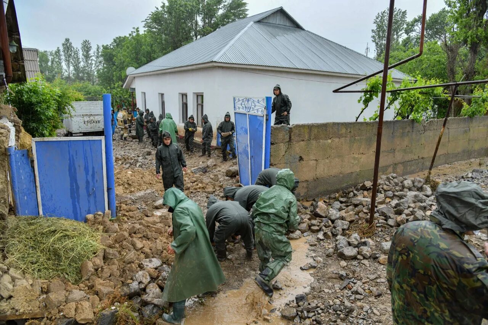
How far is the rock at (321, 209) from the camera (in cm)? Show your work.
Edges: (320, 201), (320, 217)
Actual size ~ 30.9 cm
Apparent size = 217 - 201 = 16 px
Focal length ~ 330 px
Depth = focal length * actual size / apparent size = 330 * 30.9 / 16 = 637.3 cm
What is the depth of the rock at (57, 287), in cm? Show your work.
Edges: (47, 286), (65, 286)
Actual size ~ 19.9 cm
Apparent size = 65 - 47 = 18 px
Depth = focal length * actual size / apparent size = 330 * 19.9 / 18 = 364.8 cm
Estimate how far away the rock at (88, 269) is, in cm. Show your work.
Edges: (86, 260), (86, 279)
Actual size ~ 23.0 cm
Apparent size = 279 - 260 = 19 px
Depth = focal length * actual size / apparent size = 330 * 23.0 / 19 = 399.5 cm
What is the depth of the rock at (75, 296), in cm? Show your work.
Edges: (67, 297), (85, 295)
Actual size ~ 20.7 cm
Apparent size = sqrt((85 - 67)**2 + (297 - 295)**2) = 18 px
Depth = focal length * actual size / apparent size = 330 * 20.7 / 18 = 379.5 cm
